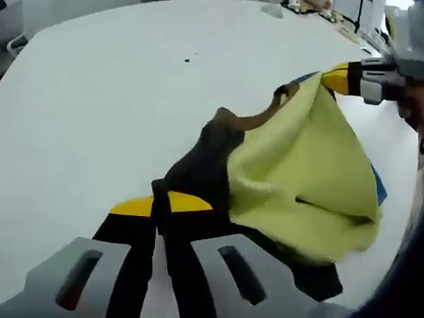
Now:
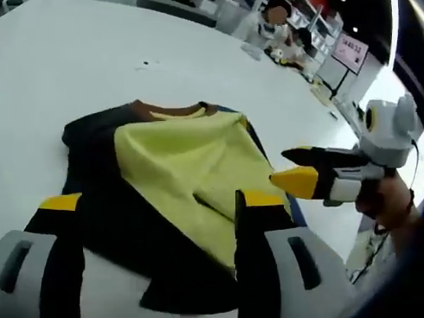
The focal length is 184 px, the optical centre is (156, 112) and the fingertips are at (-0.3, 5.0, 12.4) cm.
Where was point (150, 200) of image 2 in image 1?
[263, 230]
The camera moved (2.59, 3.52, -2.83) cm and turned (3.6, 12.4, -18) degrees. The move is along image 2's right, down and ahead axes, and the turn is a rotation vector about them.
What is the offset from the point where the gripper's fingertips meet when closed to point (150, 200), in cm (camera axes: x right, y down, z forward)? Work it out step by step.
In image 1: (263, 230)
Lens distortion: too large to triangulate
Depth ≈ 16.2 cm
Right of the camera ≈ -0.6 cm
Down from the camera ≈ 8.5 cm
From the fingertips = (right, down, depth) − fingertips = (-0.6, 8.5, 16.2) − (-0.3, 5.0, 12.4) = (-0.3, 3.5, 3.8) cm
Between the fingers? no
